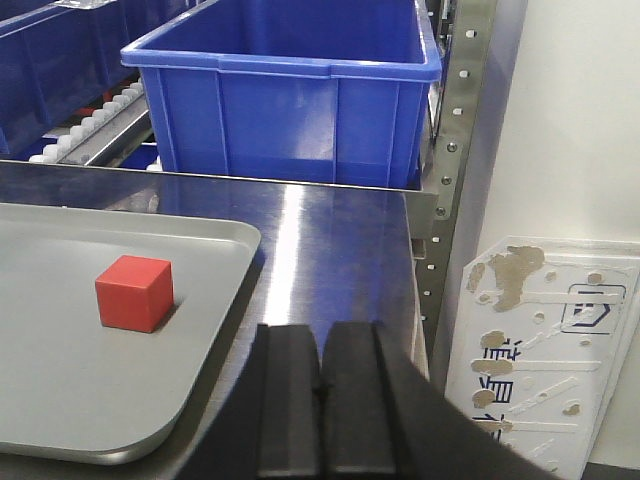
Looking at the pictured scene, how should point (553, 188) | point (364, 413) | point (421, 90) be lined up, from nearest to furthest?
point (364, 413), point (421, 90), point (553, 188)

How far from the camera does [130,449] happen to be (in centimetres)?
25.1

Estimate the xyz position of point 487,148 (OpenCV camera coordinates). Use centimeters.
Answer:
(25.7, -11.5, 76.9)

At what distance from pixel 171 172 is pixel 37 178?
14.8 centimetres

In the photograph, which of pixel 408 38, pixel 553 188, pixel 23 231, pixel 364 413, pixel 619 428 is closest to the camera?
pixel 364 413

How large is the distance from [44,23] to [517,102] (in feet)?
2.226

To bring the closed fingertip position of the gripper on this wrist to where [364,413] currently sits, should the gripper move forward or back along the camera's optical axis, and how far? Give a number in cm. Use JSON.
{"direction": "back", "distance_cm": 3.5}

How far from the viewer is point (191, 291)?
381mm

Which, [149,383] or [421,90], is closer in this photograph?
[149,383]

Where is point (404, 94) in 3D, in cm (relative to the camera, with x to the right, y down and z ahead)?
(9.0, -13.8, 53.3)

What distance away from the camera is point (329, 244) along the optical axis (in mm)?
459

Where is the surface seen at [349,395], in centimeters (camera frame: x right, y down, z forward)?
(0.5, 3.1, 9.0)

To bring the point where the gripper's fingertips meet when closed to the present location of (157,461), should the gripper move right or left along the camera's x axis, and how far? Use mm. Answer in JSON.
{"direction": "left", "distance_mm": 85}

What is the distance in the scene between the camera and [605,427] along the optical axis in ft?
3.233

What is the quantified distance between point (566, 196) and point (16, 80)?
0.801 meters

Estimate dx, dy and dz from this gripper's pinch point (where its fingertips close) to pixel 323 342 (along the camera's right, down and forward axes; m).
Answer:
(0.002, 0.052, 0.222)

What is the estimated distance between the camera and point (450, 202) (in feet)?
2.362

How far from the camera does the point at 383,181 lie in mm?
600

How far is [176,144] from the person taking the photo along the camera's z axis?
0.611m

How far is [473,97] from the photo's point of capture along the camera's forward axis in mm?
662

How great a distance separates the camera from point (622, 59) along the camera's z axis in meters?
0.680

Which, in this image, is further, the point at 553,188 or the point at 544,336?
the point at 544,336

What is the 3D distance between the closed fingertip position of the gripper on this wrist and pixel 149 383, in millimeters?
226

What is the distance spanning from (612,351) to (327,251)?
69.2 cm

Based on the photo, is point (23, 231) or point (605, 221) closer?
point (23, 231)

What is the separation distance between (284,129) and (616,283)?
622 mm

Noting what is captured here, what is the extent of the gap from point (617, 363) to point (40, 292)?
3.011 feet
